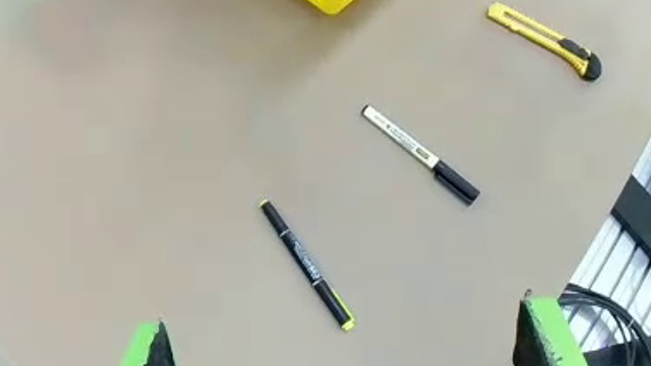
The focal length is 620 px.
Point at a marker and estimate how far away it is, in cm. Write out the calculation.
Location: (465, 190)
Endpoints: (365, 107), (475, 199)
Apparent size = √((475 - 365)² + (199 - 107)²) = 143 px
Actual size ≈ 13.7 cm
Depth = focal length · actual size / apparent size = 620 · 13.7 / 143 = 59.4 cm
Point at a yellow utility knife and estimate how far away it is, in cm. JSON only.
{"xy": [584, 61], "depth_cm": 64.6}
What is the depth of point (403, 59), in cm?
63.6
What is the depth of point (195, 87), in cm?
60.0
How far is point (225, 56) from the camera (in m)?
0.618
